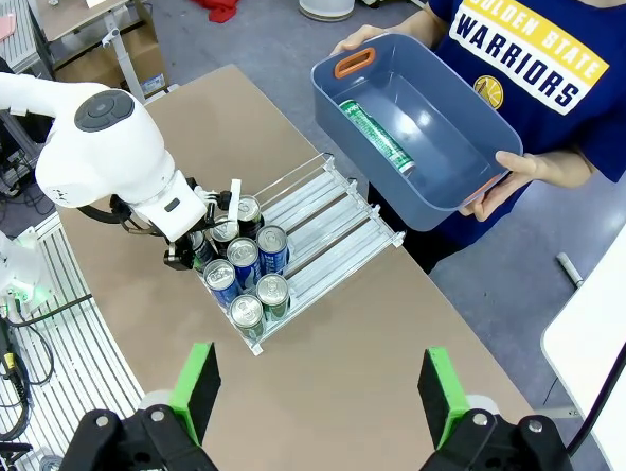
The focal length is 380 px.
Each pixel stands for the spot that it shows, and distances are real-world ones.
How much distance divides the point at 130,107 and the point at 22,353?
0.793 meters

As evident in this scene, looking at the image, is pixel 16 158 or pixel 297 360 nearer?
pixel 297 360

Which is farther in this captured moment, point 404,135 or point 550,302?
point 550,302

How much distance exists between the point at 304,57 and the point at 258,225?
1884 millimetres

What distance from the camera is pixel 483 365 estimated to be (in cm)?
69.5

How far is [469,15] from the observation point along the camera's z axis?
527mm

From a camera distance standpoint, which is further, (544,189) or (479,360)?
(544,189)

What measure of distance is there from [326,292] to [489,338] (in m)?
1.287

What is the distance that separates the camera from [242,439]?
0.614m

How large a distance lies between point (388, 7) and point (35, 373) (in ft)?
9.978

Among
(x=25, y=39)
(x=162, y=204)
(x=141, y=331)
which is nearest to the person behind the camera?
(x=162, y=204)

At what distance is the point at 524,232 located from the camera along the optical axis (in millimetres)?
1889

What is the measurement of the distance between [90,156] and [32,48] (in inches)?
59.95

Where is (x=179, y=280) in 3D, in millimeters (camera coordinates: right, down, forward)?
(-267, 89, 728)

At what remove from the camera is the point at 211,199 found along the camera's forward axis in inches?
20.55

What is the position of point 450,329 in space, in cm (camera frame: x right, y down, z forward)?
(27.9, 18.8, 72.2)

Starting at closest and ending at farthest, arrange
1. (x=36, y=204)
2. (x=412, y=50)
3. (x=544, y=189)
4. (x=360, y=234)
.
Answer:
1. (x=412, y=50)
2. (x=360, y=234)
3. (x=36, y=204)
4. (x=544, y=189)

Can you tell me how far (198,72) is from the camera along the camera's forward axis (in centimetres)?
211.1

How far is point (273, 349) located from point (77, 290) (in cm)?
53.6

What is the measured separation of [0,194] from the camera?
1703mm

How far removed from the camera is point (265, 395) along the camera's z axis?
2.135ft

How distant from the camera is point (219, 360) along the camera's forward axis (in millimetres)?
671

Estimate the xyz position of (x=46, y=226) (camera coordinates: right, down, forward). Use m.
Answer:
(-0.748, -0.032, 0.887)
